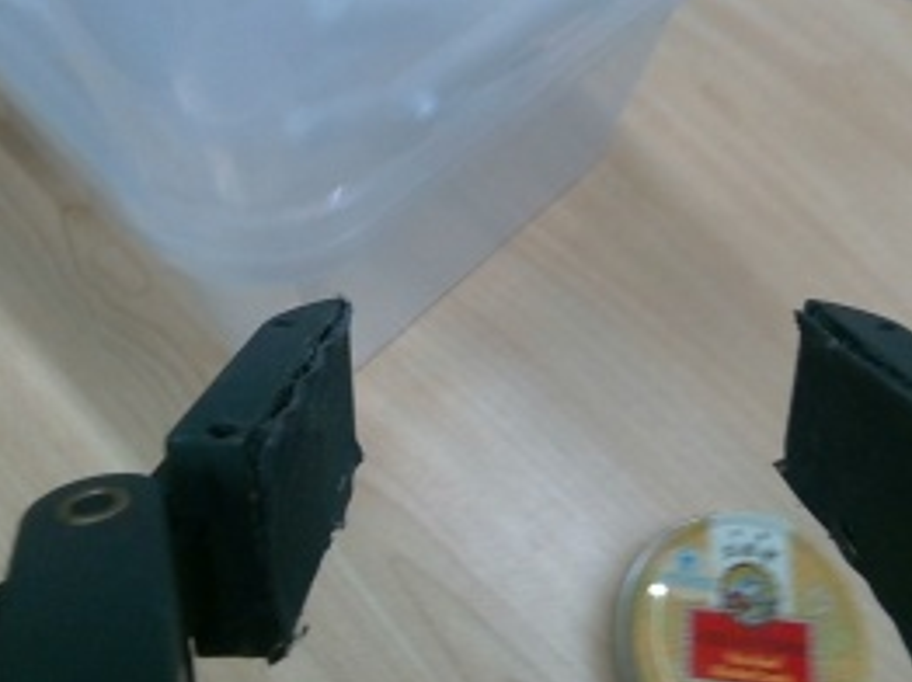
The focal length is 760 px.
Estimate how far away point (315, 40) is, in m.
0.308
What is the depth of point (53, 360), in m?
0.239
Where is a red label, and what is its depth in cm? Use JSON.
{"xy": [746, 655], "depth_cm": 20.6}
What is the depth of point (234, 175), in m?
0.276
